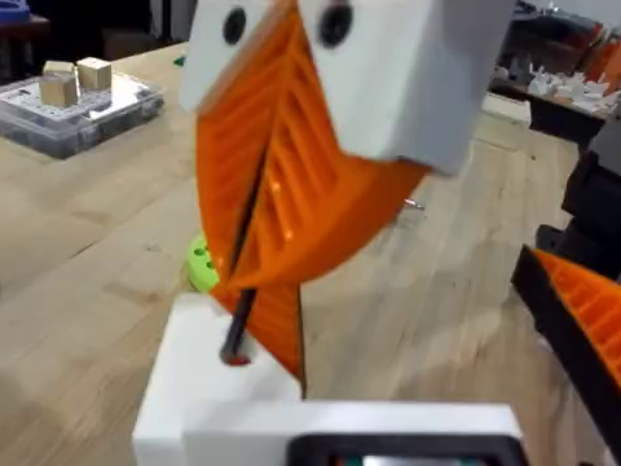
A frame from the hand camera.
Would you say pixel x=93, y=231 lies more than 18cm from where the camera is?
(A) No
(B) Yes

(B)

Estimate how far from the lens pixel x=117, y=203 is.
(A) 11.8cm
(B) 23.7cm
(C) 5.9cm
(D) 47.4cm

(D)

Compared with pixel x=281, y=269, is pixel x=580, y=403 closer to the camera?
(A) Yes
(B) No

(B)

